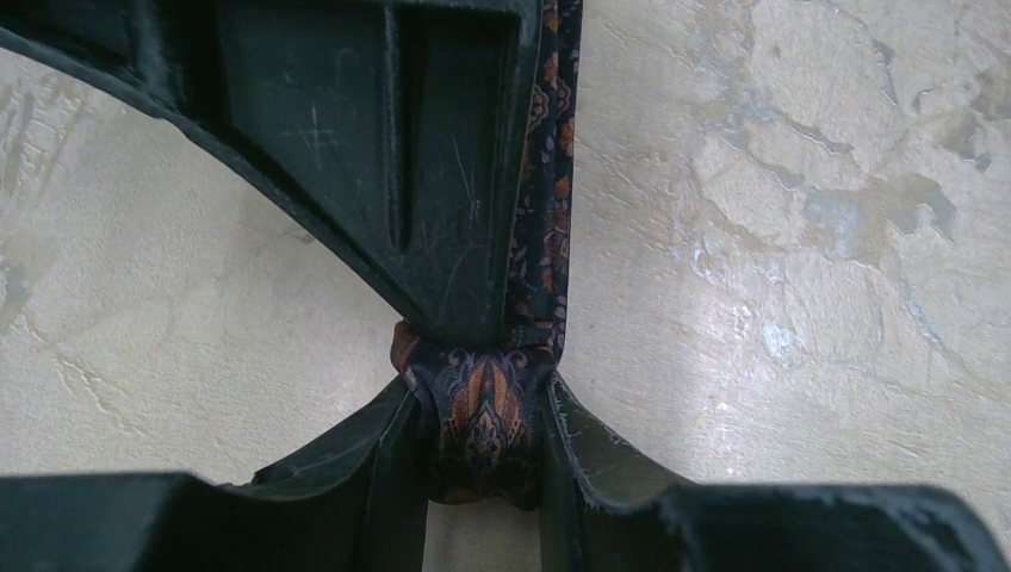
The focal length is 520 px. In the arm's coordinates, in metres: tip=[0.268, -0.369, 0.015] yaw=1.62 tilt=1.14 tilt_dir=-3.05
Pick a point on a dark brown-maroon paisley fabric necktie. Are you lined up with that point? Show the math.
Dark brown-maroon paisley fabric necktie: at (475, 386)
Where the gripper would land if lowered vertically: (486, 372)
Gap right in the picture ≈ 0.002 m
Gap up in the picture ≈ -0.007 m
Picture right, in the arm's axes = (cos(yaw), sin(yaw)) = (cos(1.62), sin(1.62)) = (-0.049, 0.999)
Picture up, in the arm's axes = (-sin(yaw), cos(yaw)) = (-0.999, -0.049)
Move = gap right × picture right + gap up × picture up = 0.002 × (-0.049, 0.999) + (-0.007) × (-0.999, -0.049) = (0.007, 0.002) m
New position = tip + move = (0.268, -0.369) + (0.007, 0.002) = (0.275, -0.367) m
Distance to move = √(0.007² + 0.002²) = 0.007 m
Lined up (within 0.02 m)? 0.007 < 0.02, so yes
